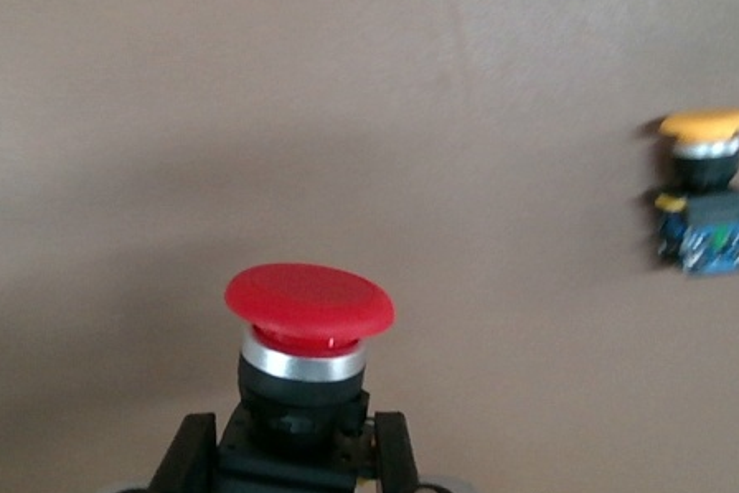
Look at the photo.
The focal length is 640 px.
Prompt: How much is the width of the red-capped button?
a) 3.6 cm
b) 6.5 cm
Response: a)

